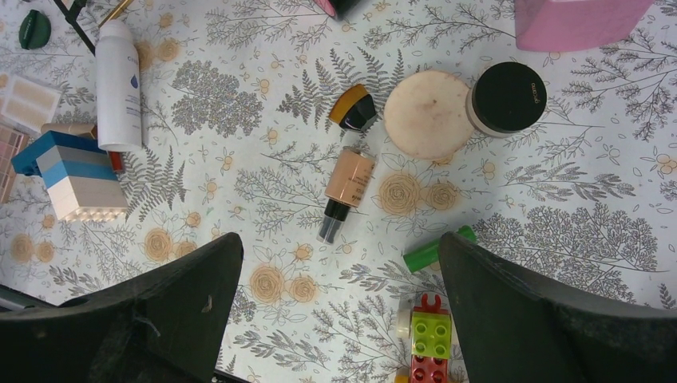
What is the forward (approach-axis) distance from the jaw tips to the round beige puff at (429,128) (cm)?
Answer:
About 18.2 cm.
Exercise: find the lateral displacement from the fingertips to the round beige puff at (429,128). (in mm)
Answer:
Right 85 mm.
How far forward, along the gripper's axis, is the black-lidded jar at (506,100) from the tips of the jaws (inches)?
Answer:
About 6.8 in.
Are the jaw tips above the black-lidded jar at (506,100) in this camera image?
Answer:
No.
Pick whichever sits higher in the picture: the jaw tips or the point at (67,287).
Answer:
The jaw tips.
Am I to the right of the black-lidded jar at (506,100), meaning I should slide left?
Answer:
No.
